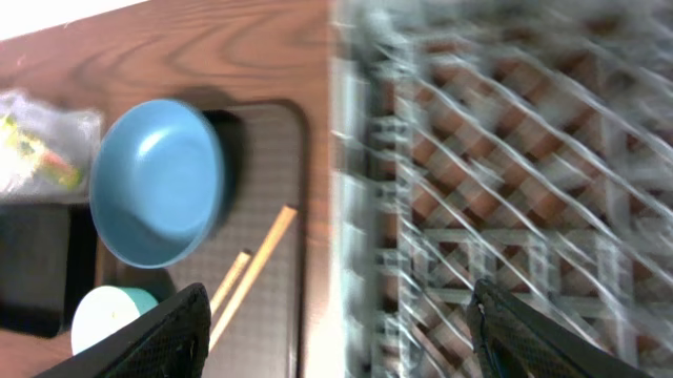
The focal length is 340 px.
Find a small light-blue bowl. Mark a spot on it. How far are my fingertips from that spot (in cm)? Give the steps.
Where the fingertips would meet: pixel (332, 312), depth ≈ 9.5 cm
Small light-blue bowl: pixel (160, 166), depth ≈ 45.5 cm
Forward = object depth − fingertip depth = 45.5 − 9.5 = 36.0 cm
Right of the fingertips ≈ -23.1 cm
Down from the fingertips ≈ -6.3 cm
Total distance = √(forward² + right² + down²) = √(36.0² + (-23.1)² + (-6.3)²) = 43.2 cm
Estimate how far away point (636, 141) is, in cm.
28.0
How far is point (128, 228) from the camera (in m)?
0.443
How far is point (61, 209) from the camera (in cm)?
52.3
